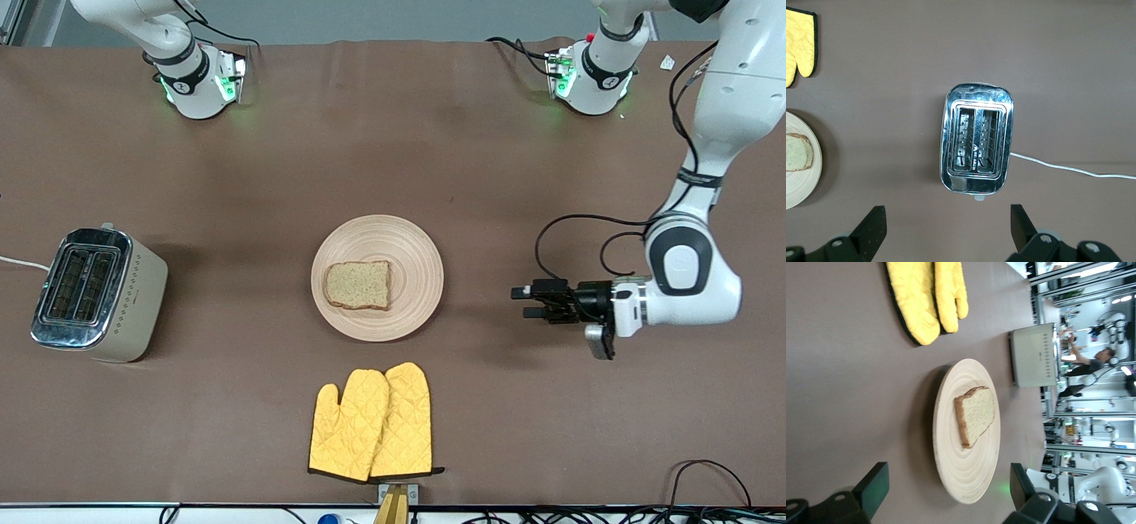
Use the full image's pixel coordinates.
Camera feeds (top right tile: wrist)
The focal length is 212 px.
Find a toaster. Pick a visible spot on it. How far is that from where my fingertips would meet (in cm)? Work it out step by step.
Where the fingertips would meet: at (948, 208), depth: about 16.4 cm
Toaster: at (977, 139), depth: about 46.1 cm
Ahead = object depth - fingertip depth = 46.1 - 16.4 = 29.7 cm
Right of the fingertips: about 4.4 cm
Down from the fingertips: about -4.3 cm
Distance = sqrt(ahead^2 + right^2 + down^2) = sqrt(29.7^2 + 4.4^2 + (-4.3)^2) = 30.3 cm
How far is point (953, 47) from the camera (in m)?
0.620
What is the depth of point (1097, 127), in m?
0.647
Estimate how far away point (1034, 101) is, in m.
0.637
